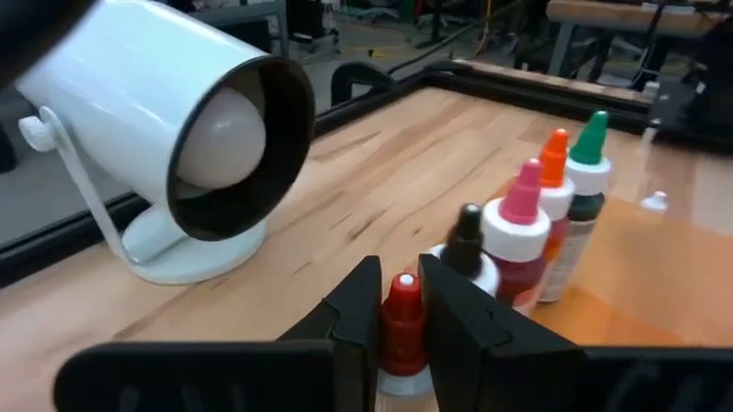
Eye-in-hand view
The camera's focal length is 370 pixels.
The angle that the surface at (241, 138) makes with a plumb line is 3 degrees.
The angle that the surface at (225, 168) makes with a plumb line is 12 degrees.
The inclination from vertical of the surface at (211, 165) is 16 degrees.
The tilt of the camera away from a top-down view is 54 degrees.
